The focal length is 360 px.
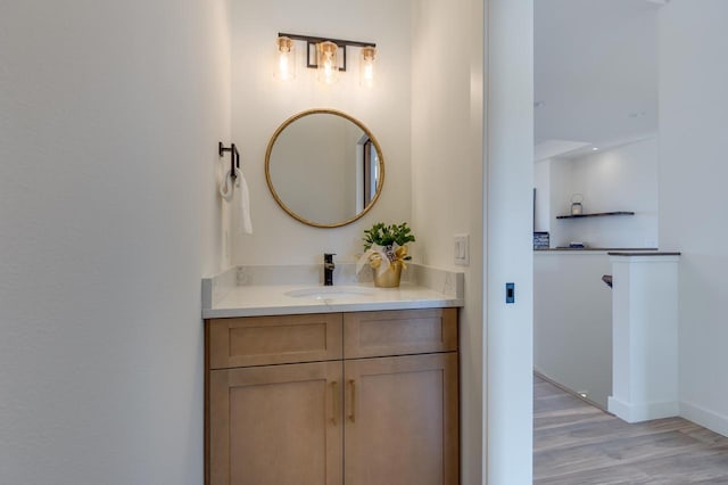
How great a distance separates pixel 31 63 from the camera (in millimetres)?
400

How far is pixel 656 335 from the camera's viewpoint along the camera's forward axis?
228cm

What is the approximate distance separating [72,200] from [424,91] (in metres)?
1.81

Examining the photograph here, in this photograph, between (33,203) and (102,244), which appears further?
(102,244)

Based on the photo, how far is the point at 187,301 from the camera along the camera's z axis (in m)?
1.08

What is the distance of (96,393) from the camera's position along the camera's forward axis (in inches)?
21.0

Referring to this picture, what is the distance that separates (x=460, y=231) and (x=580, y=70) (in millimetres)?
2827

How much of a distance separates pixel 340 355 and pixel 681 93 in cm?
270

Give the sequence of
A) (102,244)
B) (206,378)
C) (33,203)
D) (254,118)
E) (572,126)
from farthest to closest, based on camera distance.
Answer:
(572,126) → (254,118) → (206,378) → (102,244) → (33,203)

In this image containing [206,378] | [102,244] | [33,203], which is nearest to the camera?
[33,203]

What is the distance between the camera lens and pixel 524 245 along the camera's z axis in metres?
1.30

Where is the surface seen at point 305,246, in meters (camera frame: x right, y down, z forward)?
(-0.33, 0.02, 2.08)

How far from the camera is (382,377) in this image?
57.1 inches

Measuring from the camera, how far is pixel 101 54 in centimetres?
56

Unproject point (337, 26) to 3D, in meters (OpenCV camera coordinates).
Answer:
(-0.15, -1.25, 2.10)

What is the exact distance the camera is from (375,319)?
1.45 meters

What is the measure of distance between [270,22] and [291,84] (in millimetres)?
355

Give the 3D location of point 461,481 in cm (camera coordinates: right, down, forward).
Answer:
(40, 98, 149)

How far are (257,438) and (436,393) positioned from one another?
71 centimetres

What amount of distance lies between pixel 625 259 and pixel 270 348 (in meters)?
2.24

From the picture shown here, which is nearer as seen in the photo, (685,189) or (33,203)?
(33,203)

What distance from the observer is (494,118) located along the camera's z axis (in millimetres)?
1276

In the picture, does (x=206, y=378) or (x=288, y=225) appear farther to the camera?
(x=288, y=225)
